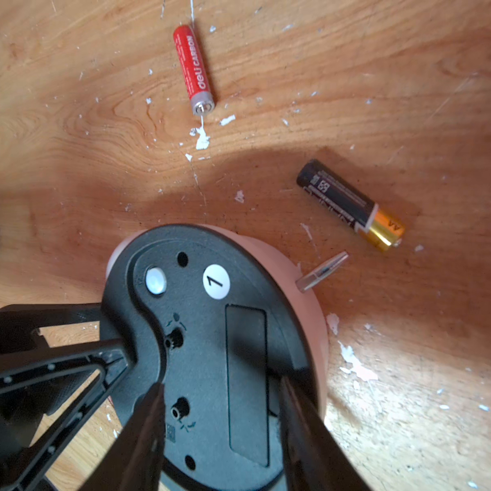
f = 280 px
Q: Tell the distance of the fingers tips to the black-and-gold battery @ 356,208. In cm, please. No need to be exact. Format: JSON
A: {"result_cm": 9}
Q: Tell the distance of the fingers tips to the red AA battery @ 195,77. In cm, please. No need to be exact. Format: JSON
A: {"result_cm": 15}
